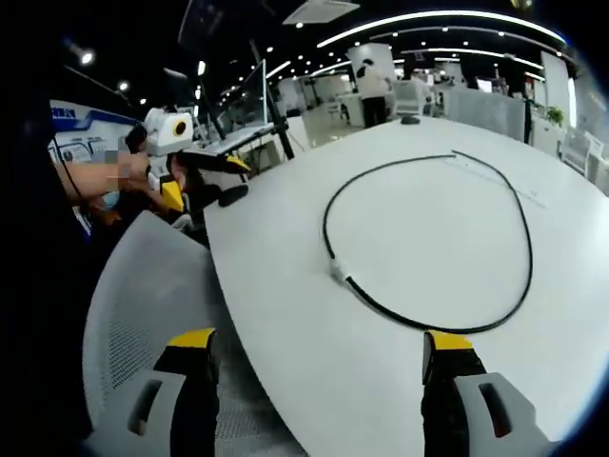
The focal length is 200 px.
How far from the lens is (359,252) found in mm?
278

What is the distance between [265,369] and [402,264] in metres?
0.210

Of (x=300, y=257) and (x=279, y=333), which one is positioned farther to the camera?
(x=300, y=257)

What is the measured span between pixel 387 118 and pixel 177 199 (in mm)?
3779

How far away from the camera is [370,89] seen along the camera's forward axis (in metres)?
2.595

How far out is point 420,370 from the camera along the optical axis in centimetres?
14.0

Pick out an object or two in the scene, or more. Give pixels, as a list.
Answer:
- mesh chair (144, 315)
- black cable (530, 248)
- small grey cable gland (338, 271)

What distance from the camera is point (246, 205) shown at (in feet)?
1.632

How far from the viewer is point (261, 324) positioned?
0.750ft

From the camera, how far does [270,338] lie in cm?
21.1

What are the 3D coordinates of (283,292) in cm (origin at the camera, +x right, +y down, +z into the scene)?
(-4.1, 7.4, 26.0)

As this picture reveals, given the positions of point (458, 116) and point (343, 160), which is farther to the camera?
point (458, 116)

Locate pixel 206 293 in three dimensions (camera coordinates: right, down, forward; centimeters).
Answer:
(-19.0, 10.0, 31.1)

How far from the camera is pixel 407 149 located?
20.70 inches

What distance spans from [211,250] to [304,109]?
5885 millimetres

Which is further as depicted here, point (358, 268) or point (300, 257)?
point (300, 257)

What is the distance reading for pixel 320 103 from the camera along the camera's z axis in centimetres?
484.4

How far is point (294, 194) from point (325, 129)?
14.694ft
